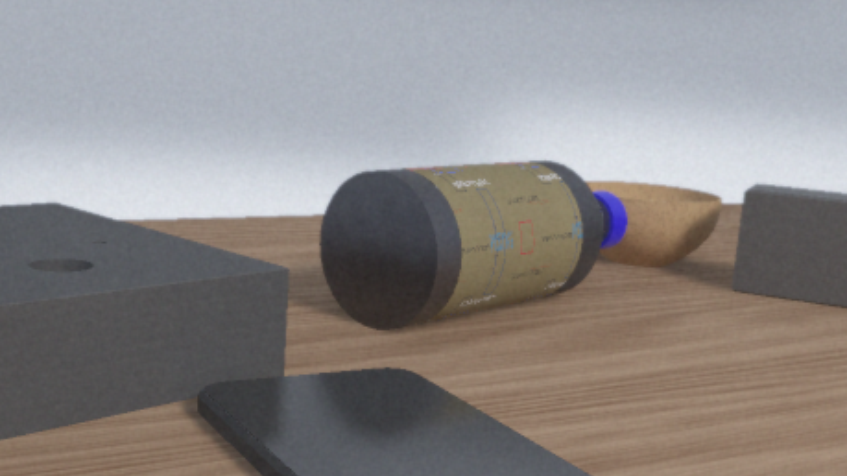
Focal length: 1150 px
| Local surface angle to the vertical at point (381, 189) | 0° |
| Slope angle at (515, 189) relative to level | 40° |
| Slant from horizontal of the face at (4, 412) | 90° |
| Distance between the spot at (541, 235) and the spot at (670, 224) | 15.0 centimetres |
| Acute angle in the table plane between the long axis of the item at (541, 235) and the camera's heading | 40° |
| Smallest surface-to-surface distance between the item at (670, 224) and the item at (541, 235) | 3.1 centimetres |
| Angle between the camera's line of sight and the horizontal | 10° |
